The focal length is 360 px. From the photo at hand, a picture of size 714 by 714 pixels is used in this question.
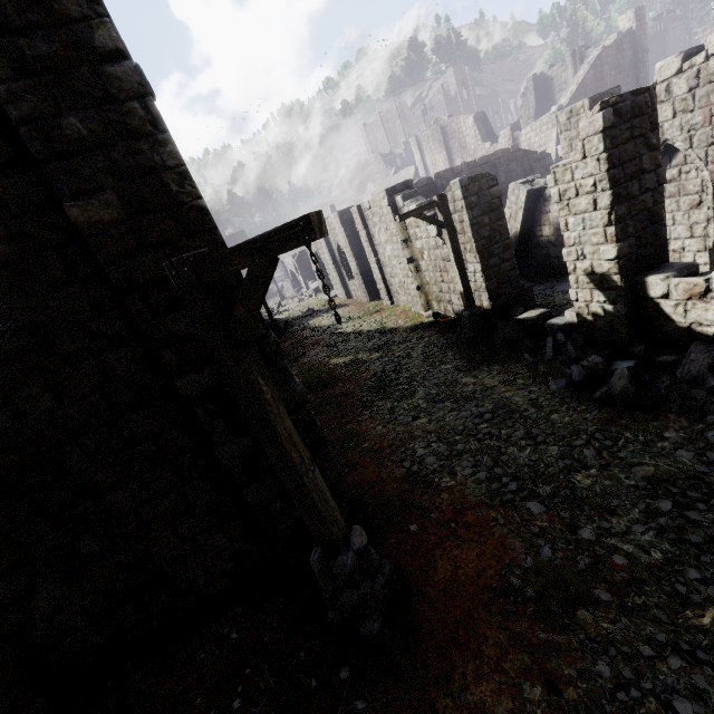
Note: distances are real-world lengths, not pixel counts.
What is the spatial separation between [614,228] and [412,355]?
7.12 meters

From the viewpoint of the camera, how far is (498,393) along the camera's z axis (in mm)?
8625

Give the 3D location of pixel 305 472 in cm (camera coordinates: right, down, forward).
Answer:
(-56, 125, 385)

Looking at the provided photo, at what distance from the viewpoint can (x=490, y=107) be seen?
69562 millimetres

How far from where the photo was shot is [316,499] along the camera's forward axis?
393cm

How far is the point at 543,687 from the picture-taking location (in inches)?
136

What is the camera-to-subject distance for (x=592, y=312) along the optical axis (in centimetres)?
817

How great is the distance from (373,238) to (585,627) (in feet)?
62.6

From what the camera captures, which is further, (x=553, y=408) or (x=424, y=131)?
(x=424, y=131)

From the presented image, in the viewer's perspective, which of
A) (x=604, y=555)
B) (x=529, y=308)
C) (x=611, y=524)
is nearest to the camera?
(x=604, y=555)

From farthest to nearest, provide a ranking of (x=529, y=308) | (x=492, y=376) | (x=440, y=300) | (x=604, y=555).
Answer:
1. (x=440, y=300)
2. (x=529, y=308)
3. (x=492, y=376)
4. (x=604, y=555)

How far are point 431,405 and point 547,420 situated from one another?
2.77 m

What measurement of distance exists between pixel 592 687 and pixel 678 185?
12.9 m

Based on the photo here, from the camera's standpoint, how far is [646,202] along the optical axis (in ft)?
22.7

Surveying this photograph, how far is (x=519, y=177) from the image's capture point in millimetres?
22203

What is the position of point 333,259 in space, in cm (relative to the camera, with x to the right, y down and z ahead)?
(-192, -782, 2861)

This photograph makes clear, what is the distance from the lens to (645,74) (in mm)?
30125

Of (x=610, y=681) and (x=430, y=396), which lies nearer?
(x=610, y=681)

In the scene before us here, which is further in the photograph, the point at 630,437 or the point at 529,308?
the point at 529,308

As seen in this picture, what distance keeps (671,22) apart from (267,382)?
9768 cm

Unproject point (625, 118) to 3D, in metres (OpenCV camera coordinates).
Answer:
(4.78, -4.25, 6.36)

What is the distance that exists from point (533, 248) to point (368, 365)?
9717 mm

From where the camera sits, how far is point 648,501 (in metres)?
4.84
